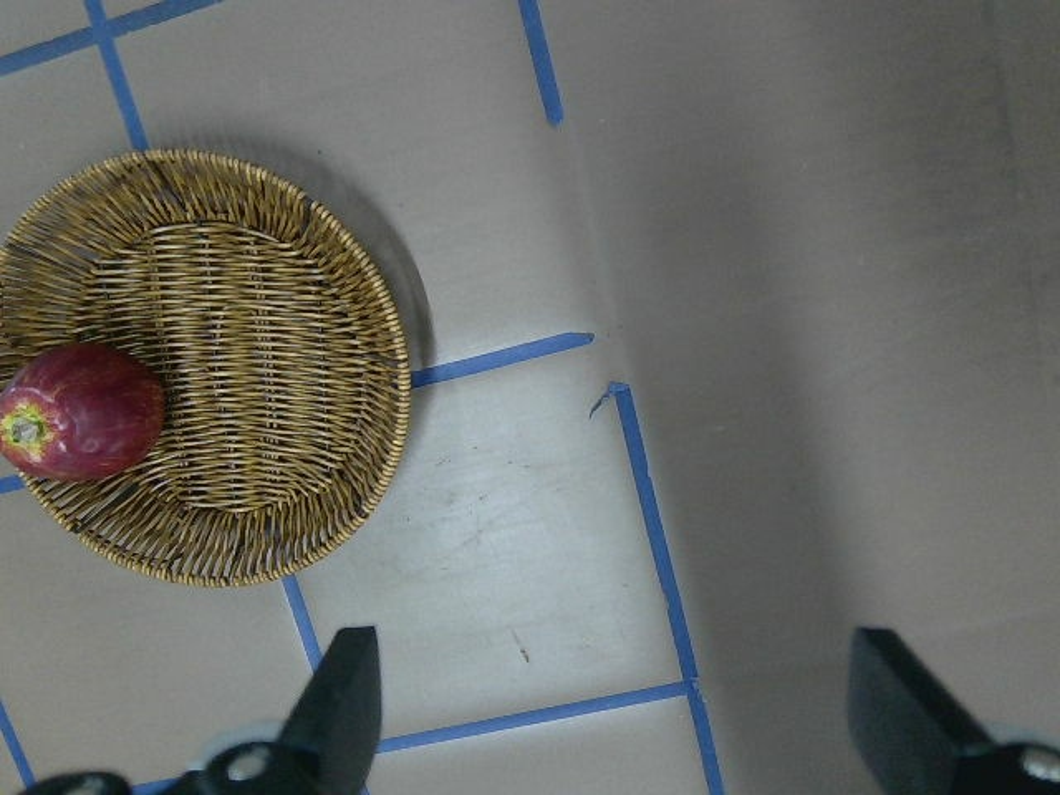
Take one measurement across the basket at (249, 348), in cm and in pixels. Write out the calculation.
Actual size ≈ 25.2 cm
Edges: (205, 151), (205, 585)
Size in the image = 585 - 151 = 434 px
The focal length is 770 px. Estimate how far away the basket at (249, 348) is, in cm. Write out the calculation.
Distance = focal length · actual size / size in the image = 770 · 25.2 / 434 = 44.7 cm
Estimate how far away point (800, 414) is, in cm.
46.0
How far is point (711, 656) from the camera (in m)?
0.497
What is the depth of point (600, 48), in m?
0.422
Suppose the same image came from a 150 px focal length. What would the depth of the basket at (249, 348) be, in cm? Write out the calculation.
Distance = focal length · actual size / size in the image = 150 · 25.2 / 434 = 8.7 cm
